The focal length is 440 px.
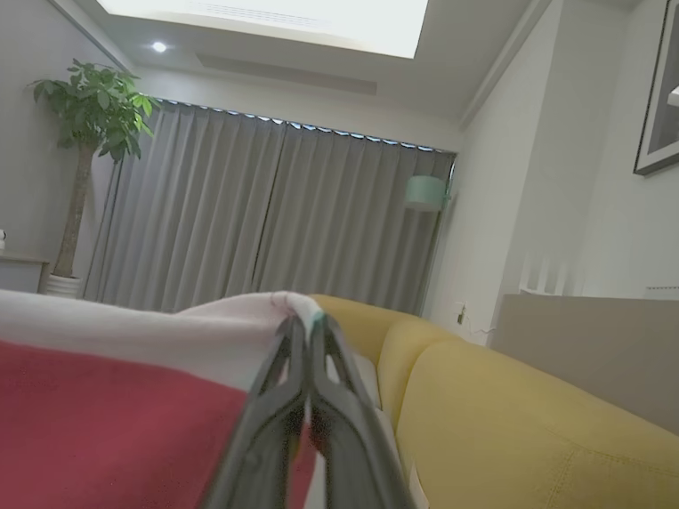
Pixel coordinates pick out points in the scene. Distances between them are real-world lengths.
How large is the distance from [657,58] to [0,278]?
330.2 centimetres

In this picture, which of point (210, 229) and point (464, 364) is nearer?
point (464, 364)

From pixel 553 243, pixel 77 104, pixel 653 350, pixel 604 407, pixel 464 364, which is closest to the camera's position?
pixel 604 407

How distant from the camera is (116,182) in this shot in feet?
13.200

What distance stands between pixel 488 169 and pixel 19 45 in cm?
306.8

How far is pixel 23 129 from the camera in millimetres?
2919

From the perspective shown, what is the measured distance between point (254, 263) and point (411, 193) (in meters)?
1.512

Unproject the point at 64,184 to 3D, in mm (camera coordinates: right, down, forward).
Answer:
(-2221, -571, 3414)

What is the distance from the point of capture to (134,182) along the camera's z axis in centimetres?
402.0

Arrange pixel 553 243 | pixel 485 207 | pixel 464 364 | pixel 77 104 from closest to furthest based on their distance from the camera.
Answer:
pixel 464 364, pixel 553 243, pixel 485 207, pixel 77 104

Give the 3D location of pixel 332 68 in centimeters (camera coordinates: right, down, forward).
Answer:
(-6.5, -147.8, 362.6)

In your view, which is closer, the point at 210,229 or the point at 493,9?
the point at 493,9

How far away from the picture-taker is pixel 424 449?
3.546 feet

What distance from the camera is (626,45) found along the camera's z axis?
1.936m

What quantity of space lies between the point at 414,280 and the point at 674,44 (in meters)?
2.582

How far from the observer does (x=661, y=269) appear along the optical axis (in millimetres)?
1341

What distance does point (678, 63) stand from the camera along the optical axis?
147.7 centimetres

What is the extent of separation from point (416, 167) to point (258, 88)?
63.33 inches

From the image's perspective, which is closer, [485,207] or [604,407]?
[604,407]

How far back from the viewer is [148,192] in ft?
13.155

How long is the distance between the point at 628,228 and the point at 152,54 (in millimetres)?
3997

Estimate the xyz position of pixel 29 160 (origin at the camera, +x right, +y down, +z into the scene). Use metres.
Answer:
(-2.226, -0.683, 3.020)

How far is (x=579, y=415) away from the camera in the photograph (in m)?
0.635
